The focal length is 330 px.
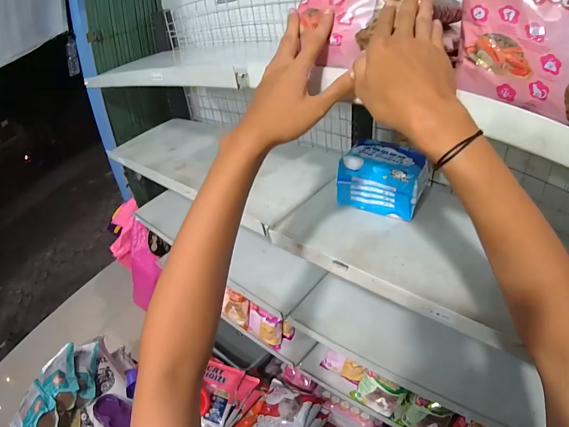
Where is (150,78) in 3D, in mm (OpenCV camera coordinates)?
(-290, -294, 617)

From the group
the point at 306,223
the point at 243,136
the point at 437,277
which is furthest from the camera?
the point at 306,223

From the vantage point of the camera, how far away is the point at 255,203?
689 mm

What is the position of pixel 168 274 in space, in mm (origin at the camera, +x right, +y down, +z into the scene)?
(-112, 56, 298)

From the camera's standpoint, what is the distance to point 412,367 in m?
0.65

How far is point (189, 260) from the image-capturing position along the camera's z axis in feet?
0.97

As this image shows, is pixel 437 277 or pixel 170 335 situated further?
pixel 437 277

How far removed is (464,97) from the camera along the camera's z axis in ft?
0.89

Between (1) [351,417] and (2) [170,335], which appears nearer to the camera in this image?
(2) [170,335]

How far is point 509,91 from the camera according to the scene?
0.768 feet

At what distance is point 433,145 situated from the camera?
227 mm

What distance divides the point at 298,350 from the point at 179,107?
3.552ft

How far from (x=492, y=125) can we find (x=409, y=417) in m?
0.85

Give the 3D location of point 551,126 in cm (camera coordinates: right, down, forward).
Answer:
(23.7, -8.9, 21.6)

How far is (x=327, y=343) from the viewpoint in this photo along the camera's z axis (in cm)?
75.9

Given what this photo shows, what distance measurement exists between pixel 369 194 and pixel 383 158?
2.92 inches

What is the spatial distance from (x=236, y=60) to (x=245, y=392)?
1.17 metres

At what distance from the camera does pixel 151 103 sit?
126.4 centimetres

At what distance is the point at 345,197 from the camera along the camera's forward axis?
64.2cm

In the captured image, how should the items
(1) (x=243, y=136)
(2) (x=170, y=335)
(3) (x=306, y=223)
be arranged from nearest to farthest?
(2) (x=170, y=335), (1) (x=243, y=136), (3) (x=306, y=223)

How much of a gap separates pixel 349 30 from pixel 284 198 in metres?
0.42

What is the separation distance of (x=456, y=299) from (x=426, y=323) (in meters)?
0.30

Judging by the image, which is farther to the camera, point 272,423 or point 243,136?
point 272,423
